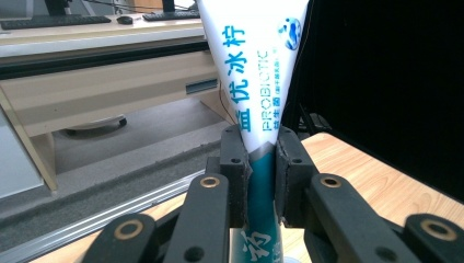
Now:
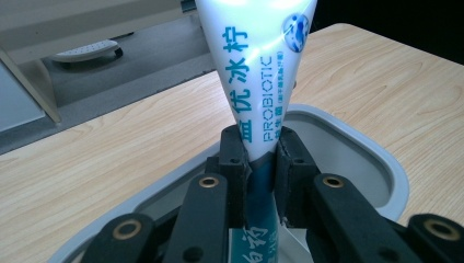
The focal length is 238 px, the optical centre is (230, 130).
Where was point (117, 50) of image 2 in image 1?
[122, 120]
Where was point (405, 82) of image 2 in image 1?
[374, 197]
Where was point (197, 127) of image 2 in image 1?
hidden
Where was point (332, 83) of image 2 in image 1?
hidden
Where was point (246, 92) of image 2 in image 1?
moved
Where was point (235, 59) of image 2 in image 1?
moved
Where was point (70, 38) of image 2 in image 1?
[83, 115]
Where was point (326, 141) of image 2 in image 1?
out of view
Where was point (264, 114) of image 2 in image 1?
moved
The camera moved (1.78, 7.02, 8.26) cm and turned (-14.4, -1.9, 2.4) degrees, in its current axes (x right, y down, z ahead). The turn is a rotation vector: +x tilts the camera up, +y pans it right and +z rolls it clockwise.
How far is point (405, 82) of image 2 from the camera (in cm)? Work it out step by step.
Same point in image 1: (374, 197)
Lens distortion: small
With the camera's turn undone = (374, 197) rotated by (14.4, 1.9, -2.4) degrees = (381, 130)
Shift in y = 130 − 82 = 48 px
Pixels from centre = 130 − 130 = 0 px
Depth = (focal length × move down − pixels from centre × move ahead) ÷ shift = (238 × 7.02 − 0 × 8.26) ÷ 48 = (1670.76 − 0) ÷ 48 = 1670.76 ÷ 48 = 34.8 cm
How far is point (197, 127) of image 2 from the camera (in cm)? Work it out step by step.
Same point in image 1: hidden, so can't triangulate
Depth ≈ 29.1 cm
